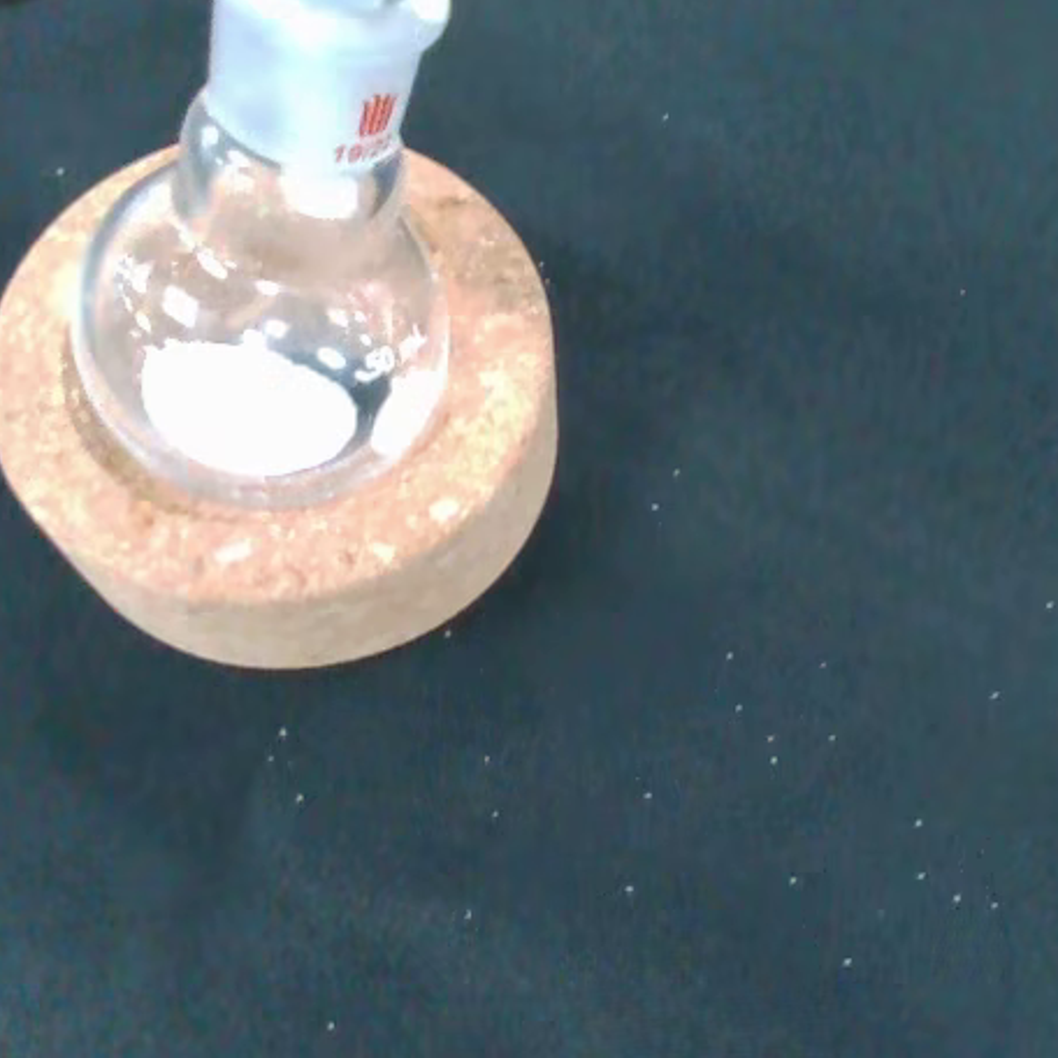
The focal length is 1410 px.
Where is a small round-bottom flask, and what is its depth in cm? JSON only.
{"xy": [261, 328], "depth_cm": 18.4}
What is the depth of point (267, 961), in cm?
19.4
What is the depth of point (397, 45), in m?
0.154
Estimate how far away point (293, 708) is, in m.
0.209
